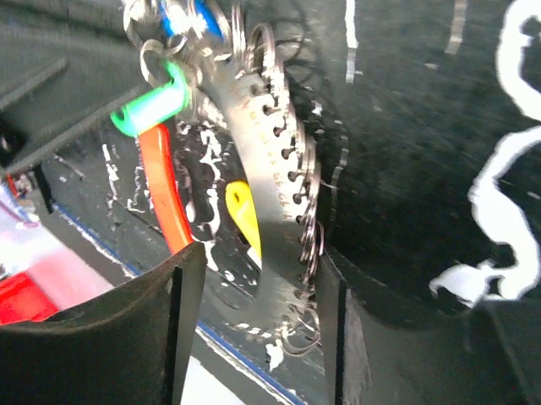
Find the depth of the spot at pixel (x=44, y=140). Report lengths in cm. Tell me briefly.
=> About 14.7 cm.
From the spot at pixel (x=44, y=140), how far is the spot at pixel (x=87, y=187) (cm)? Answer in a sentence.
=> My estimate is 15.6 cm.
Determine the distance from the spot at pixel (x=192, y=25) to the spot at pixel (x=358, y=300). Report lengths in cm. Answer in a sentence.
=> That's roughly 11.1 cm.
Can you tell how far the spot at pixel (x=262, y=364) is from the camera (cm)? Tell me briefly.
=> Roughly 23.9 cm.
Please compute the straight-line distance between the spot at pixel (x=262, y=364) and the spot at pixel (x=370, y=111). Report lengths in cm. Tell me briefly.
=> Best guess: 18.9 cm.
